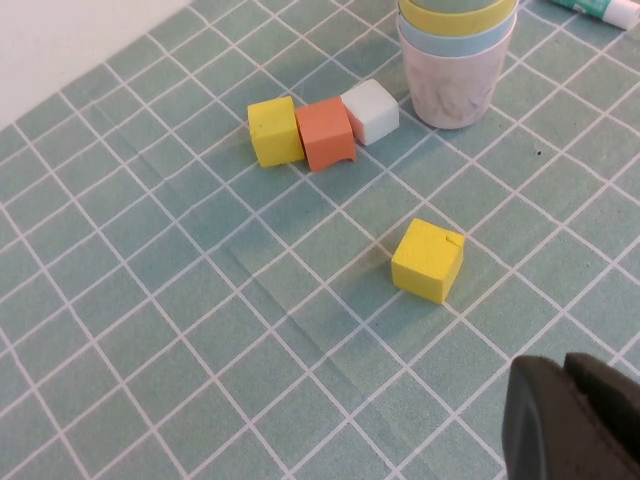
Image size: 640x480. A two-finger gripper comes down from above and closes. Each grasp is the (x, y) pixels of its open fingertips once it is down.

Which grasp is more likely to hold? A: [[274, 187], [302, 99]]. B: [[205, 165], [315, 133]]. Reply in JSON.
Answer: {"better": "A", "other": "finger_hits_object"}

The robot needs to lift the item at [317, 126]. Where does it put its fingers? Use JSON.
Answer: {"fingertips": [[247, 159], [358, 127]]}

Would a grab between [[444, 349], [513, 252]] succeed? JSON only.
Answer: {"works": false, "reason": "misses"}

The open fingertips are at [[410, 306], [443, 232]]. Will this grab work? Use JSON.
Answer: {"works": true}

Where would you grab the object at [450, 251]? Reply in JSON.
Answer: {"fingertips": [[387, 253], [470, 285]]}

